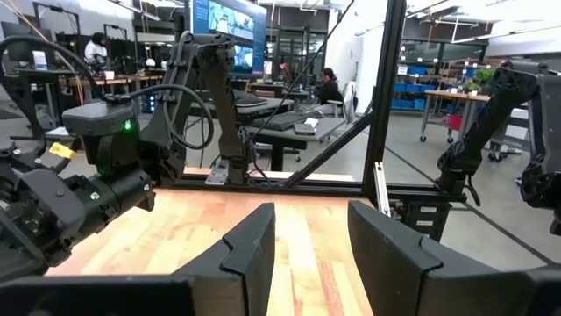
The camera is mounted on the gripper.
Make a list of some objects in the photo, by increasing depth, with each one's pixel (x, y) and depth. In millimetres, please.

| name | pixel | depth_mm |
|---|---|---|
| wooden workbench | [316, 273] | 472 |
| black metal frame | [425, 209] | 784 |
| black keyboard | [284, 121] | 1310 |
| gray desk | [326, 126] | 1370 |
| gray desk | [272, 104] | 1465 |
| large monitor screen | [244, 21] | 1528 |
| green plant | [471, 86] | 4186 |
| blue storage bin | [417, 70] | 5416 |
| blue storage bin | [409, 88] | 5552 |
| blue storage bin | [418, 104] | 5602 |

